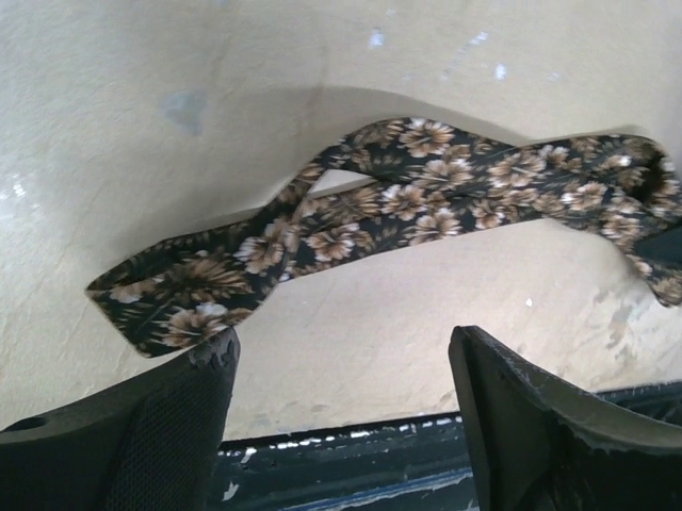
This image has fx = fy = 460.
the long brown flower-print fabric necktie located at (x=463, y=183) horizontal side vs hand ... Right.
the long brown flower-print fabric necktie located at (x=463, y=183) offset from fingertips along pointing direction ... 10.6 cm.
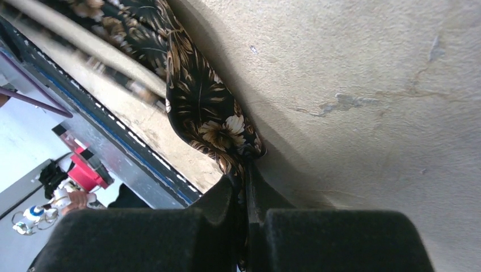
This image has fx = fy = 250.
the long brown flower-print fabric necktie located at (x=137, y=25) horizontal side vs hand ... Left.
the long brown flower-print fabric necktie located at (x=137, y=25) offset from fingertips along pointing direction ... 3.5 cm.
